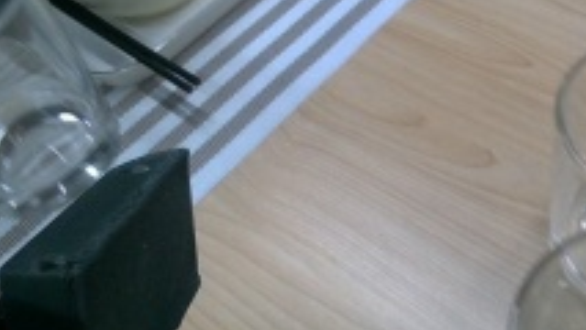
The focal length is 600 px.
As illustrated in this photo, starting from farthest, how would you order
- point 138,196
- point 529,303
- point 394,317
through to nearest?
1. point 394,317
2. point 529,303
3. point 138,196

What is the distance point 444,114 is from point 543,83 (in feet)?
0.17

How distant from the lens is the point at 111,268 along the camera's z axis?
0.238 ft

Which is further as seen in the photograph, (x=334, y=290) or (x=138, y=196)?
(x=334, y=290)

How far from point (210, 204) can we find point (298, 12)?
0.14 m

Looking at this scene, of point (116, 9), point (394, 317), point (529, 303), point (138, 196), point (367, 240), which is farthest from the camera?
point (116, 9)

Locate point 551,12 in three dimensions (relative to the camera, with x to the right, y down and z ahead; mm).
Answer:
(144, -85, 316)

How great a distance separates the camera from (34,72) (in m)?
0.23

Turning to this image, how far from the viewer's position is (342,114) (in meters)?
0.31

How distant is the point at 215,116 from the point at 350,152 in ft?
0.27

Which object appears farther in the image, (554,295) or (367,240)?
(367,240)

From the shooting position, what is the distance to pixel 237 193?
0.975 feet

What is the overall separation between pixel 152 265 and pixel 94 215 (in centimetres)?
1.1

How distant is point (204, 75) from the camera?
1.157 feet

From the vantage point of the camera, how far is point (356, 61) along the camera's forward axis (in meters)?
0.33

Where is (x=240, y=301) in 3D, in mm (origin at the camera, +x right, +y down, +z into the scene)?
(-21, 58, 263)

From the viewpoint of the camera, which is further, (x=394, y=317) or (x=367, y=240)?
(x=367, y=240)

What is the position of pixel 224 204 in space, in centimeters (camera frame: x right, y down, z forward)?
(-3.2, 1.9, 29.5)

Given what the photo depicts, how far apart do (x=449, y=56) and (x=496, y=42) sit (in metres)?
0.03

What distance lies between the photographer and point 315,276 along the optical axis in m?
0.26

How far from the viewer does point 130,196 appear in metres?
0.08

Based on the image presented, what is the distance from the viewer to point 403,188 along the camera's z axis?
0.28 meters
